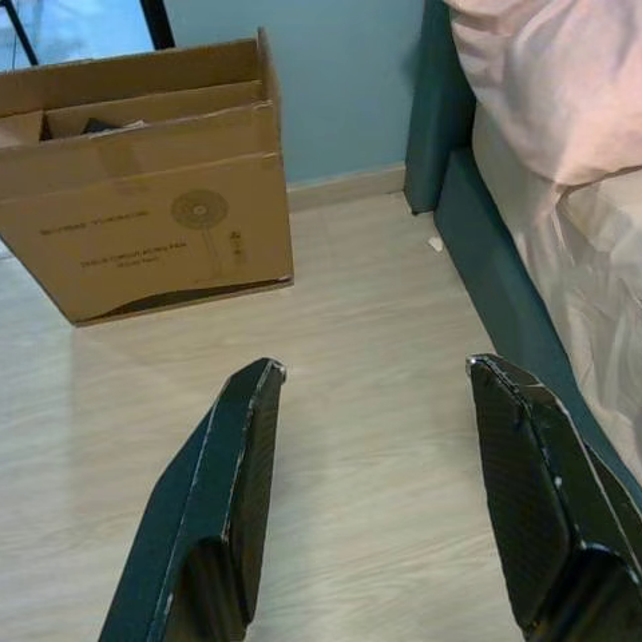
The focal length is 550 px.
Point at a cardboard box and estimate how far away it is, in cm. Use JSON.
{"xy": [157, 213], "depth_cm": 79.6}
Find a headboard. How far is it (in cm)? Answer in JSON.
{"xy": [446, 103], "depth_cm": 87.9}
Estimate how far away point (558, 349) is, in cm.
73.2
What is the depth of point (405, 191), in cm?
114.4
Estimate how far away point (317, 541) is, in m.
0.794
